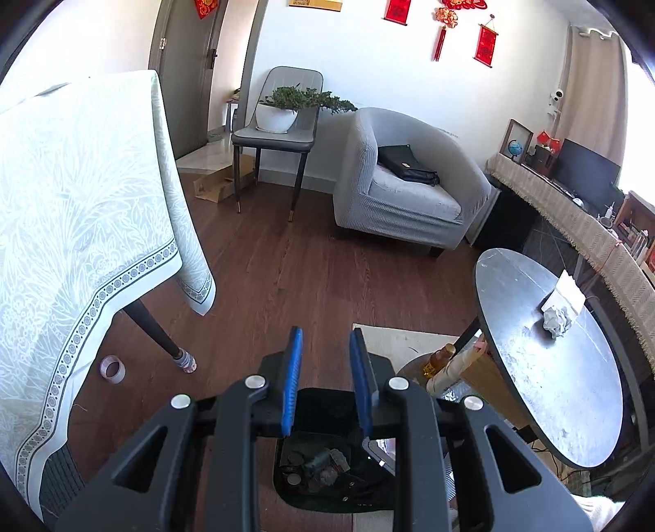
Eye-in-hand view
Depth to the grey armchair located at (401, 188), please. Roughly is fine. 104 cm
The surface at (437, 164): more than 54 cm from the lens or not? yes
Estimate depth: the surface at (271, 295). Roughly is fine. 92 cm
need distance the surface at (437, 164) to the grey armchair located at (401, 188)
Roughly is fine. 43 cm
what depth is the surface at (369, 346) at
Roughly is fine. 83 cm
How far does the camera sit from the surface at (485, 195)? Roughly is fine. 98 cm
